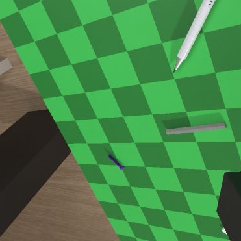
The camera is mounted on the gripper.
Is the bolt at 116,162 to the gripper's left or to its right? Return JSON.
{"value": "right"}
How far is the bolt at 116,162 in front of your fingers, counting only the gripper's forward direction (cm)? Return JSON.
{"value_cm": 23.6}
